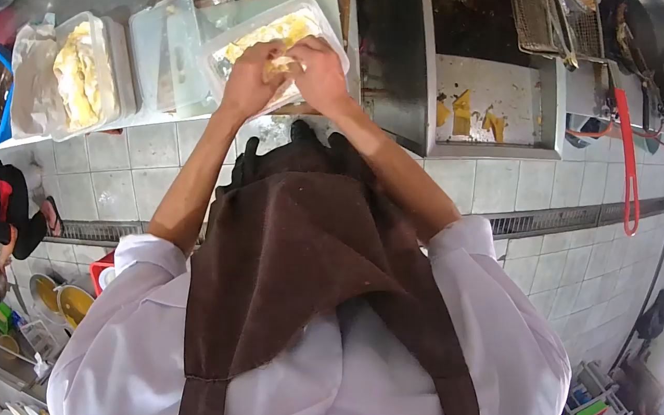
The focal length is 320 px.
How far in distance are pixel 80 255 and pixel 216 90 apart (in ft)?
6.423

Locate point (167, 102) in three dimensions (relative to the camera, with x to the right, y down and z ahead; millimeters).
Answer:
(-338, -219, 577)

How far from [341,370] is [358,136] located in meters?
0.353

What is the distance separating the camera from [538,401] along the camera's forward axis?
166 millimetres

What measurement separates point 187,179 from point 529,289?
2110 millimetres

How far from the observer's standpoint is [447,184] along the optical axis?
1.606 meters

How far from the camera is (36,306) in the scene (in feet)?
5.033

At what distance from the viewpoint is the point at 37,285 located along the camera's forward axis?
1567 millimetres

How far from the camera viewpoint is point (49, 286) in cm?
152.6

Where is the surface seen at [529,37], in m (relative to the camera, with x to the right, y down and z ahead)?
(0.410, -0.326, 0.485)

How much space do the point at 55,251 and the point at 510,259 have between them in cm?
309.6

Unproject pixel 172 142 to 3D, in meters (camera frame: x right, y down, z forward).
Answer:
(-0.787, -0.319, 1.430)

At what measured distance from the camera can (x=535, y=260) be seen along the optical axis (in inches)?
68.36

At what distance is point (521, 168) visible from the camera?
62.93 inches

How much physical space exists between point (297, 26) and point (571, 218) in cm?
223.2

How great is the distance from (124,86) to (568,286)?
266.3 centimetres

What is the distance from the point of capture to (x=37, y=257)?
5.450 feet

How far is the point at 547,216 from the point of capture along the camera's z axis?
1.704 meters
